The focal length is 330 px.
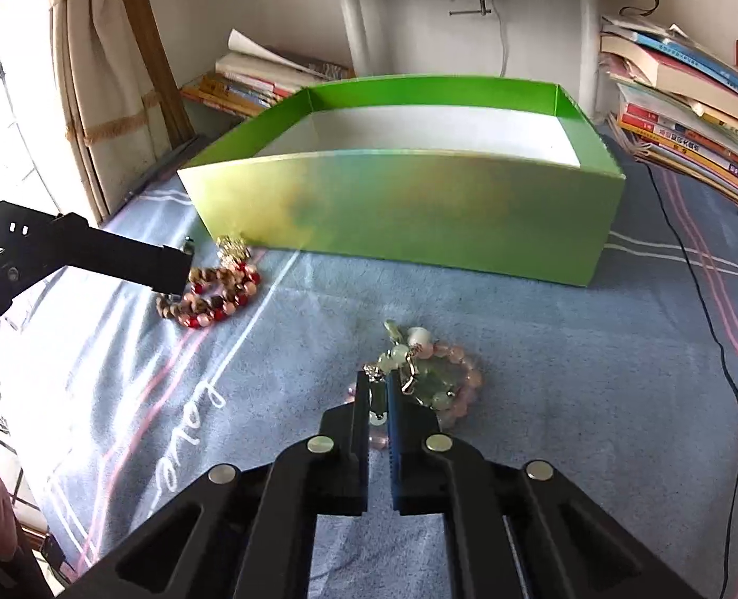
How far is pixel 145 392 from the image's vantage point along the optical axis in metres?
0.16

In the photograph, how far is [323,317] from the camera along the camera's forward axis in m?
0.18

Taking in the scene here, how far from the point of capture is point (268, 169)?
0.17 m

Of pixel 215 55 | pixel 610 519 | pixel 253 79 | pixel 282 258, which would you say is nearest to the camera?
pixel 610 519

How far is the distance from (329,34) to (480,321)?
1.867 ft

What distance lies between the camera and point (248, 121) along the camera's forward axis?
0.24m

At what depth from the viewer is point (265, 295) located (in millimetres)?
199

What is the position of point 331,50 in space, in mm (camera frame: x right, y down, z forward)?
(-72, -448, 456)

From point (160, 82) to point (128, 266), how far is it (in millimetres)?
494

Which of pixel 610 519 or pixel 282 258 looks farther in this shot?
pixel 282 258

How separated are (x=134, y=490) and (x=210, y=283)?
0.497ft

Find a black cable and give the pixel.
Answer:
[699, 293]

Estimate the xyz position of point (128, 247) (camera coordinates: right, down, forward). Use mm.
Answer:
(-100, -21, 107)

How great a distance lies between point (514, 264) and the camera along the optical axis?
16.4cm

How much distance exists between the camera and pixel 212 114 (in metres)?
0.48

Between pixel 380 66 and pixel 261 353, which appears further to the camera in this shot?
pixel 380 66

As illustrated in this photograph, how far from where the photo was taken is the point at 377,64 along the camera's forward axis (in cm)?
45.6

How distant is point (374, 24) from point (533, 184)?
497 mm
